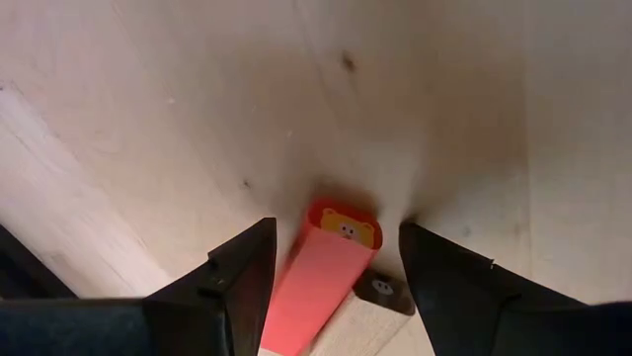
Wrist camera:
Say whether the point at column 522, row 200 is located less than 5.5 cm from the camera that shot this. Format: JSON
Answer: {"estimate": false}
Work out how far the point at column 65, row 204 is from the point at column 397, row 288. (Unit: cm) Format: JSON
Answer: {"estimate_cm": 12.4}
The point at column 339, row 214 closer than the point at column 65, row 204? Format: JSON
Answer: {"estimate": true}
Taking depth into account, what's the distance between the point at column 339, row 214 and the point at column 205, row 39, in cm? Format: JSON
Answer: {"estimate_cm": 5.8}
How distant is the point at column 189, row 41 from the point at column 300, row 187, in cm? Format: JSON
Answer: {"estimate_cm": 4.8}
